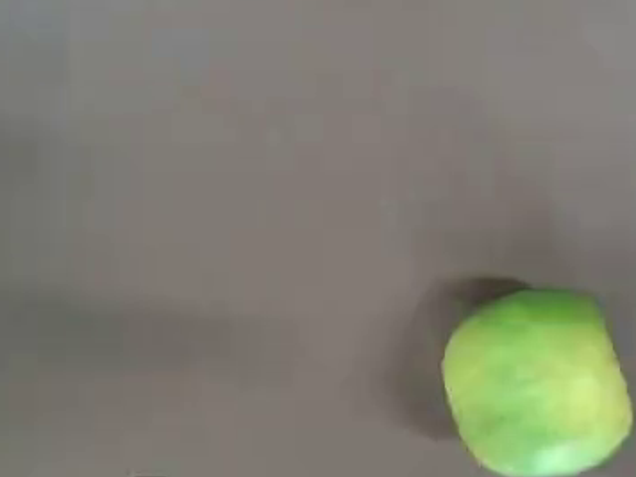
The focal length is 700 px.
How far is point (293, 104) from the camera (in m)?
0.30
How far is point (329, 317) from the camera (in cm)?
32.3
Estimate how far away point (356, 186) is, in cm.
31.0
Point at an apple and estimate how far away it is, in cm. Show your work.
Location: (538, 383)
Endpoints: (452, 414), (616, 359)
Apparent size = sqrt((616 - 452)^2 + (414 - 359)^2) = 173 px
Actual size ≈ 7.1 cm
Distance = focal length * actual size / apparent size = 700 * 7.1 / 173 = 28.7 cm
